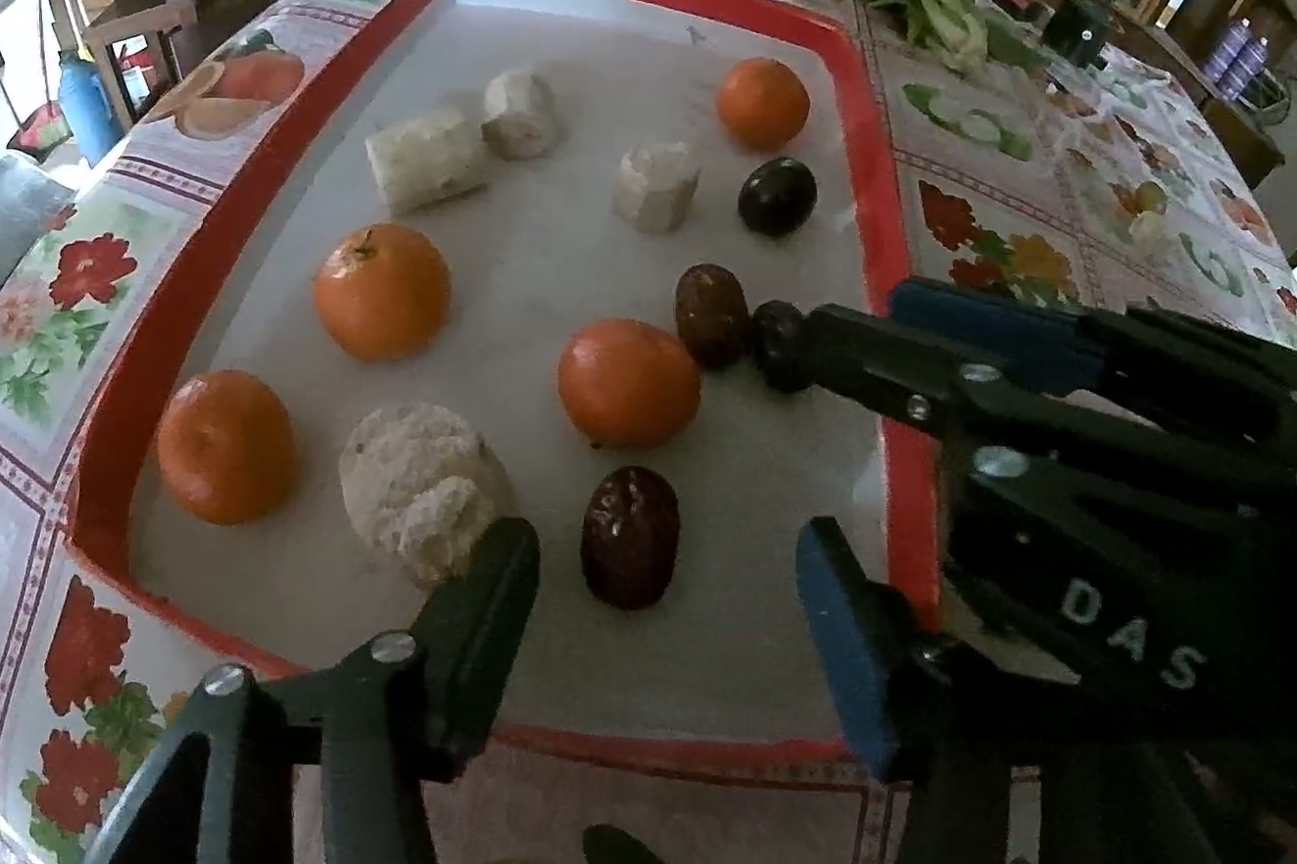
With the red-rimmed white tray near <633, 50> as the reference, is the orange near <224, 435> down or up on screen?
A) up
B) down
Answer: B
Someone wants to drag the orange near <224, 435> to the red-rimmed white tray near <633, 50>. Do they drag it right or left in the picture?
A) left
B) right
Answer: B
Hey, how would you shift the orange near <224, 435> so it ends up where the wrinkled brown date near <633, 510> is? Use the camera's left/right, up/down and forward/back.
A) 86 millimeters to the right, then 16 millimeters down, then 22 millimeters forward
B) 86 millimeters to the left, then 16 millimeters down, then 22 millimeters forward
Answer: A
